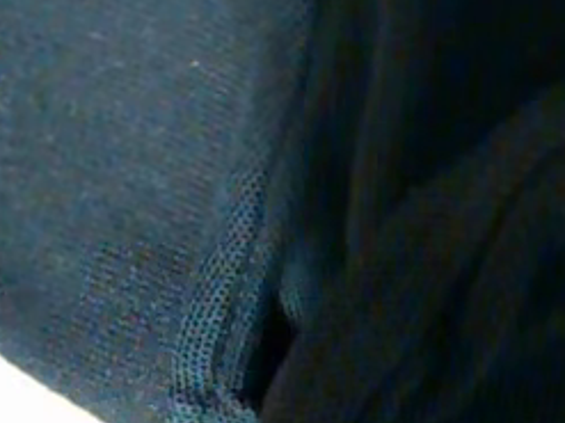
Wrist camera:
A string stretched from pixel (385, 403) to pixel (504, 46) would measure 4.4 centimeters.
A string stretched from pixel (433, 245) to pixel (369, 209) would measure 0.9 centimeters.
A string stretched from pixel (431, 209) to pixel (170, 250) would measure 3.6 centimeters.
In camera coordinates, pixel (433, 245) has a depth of 8.8 centimeters.
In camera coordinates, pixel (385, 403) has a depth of 9.0 centimeters.
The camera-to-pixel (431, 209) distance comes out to 8.8 centimeters.
